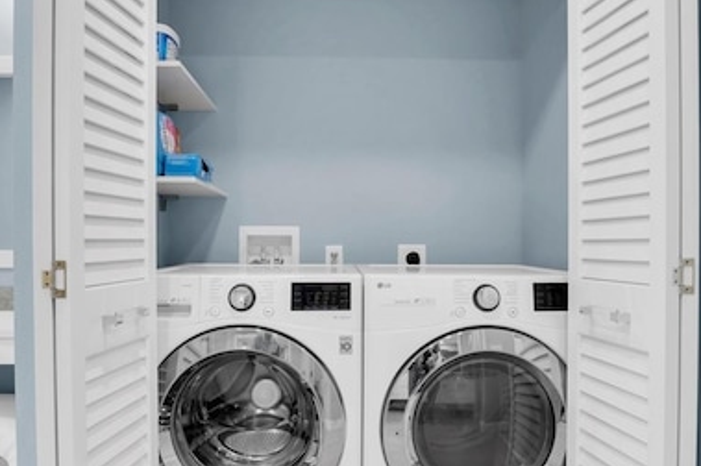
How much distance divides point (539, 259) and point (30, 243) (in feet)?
5.90

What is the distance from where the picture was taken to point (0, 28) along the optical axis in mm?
2793

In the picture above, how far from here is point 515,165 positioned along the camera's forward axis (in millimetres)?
2756

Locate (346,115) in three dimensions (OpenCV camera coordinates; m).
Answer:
(-0.02, -0.50, 2.72)

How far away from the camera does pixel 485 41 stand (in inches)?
108

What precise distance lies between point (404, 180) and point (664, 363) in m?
1.52

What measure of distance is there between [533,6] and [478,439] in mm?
1723

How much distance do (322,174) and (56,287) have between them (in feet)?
5.06

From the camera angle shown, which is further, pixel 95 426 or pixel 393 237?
pixel 393 237

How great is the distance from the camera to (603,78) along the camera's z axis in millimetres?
1647

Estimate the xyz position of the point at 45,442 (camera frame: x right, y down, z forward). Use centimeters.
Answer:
(-64, 44, 131)

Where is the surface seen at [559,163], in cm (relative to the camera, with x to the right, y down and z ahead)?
(77, -25, 232)

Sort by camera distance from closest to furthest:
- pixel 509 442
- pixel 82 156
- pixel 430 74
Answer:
1. pixel 82 156
2. pixel 509 442
3. pixel 430 74

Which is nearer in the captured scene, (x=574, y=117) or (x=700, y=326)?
(x=700, y=326)

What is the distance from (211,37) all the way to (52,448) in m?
1.88

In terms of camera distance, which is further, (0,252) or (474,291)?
(0,252)

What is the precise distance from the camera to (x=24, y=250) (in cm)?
164

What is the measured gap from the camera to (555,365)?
1855 millimetres

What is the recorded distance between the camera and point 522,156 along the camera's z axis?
108 inches

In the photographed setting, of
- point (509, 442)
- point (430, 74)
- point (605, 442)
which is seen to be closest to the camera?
point (605, 442)

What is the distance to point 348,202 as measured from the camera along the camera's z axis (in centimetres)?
272

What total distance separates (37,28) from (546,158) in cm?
182

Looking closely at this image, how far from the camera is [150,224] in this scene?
1.72 m
